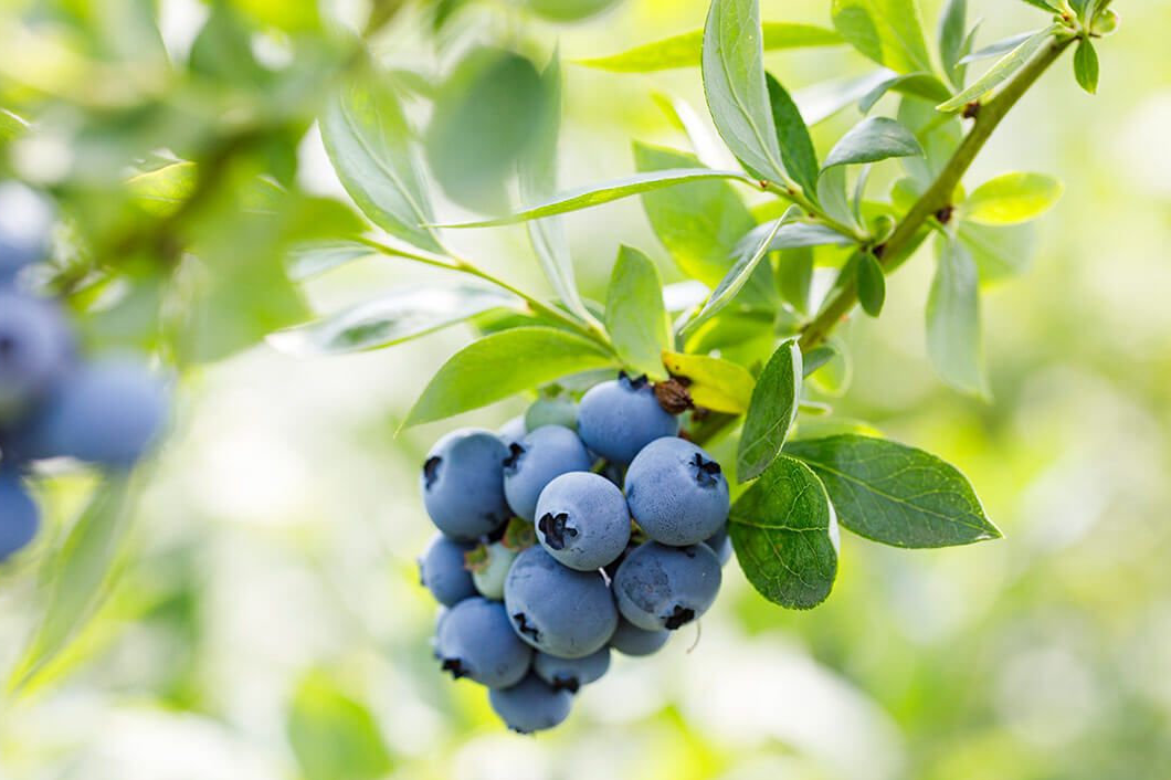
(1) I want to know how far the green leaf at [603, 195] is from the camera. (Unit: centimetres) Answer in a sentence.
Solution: The camera sees the green leaf at [603, 195] at a depth of 23.7 centimetres.
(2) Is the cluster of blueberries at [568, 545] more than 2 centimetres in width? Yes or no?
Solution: Yes
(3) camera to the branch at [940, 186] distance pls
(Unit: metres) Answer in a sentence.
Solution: The distance between the lens and the branch at [940, 186] is 0.263 metres.
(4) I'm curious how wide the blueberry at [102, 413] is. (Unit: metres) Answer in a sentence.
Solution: A grasp on the blueberry at [102, 413] requires a jaw opening of about 0.018 metres.
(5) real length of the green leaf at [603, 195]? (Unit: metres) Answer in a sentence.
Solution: The object referred to as the green leaf at [603, 195] is roughly 0.042 metres long.
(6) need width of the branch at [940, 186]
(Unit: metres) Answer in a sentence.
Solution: Measured across, the branch at [940, 186] comes to 0.004 metres.
